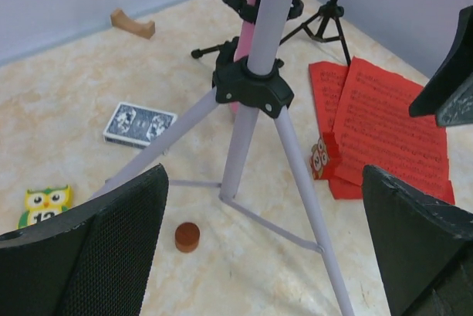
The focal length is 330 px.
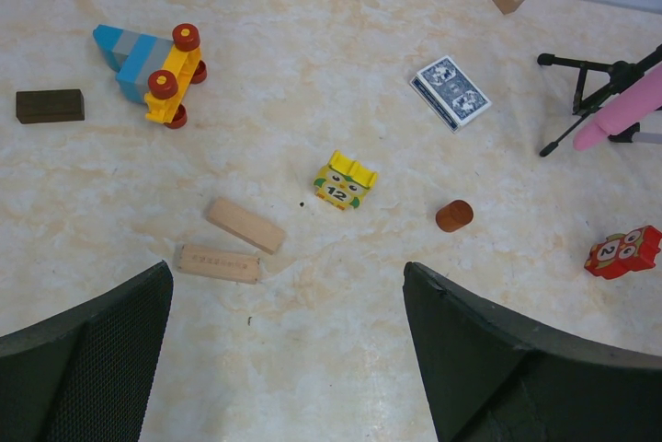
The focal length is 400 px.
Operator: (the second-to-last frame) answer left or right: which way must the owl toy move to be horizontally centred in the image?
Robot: right
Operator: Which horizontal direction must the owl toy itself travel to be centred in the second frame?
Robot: left
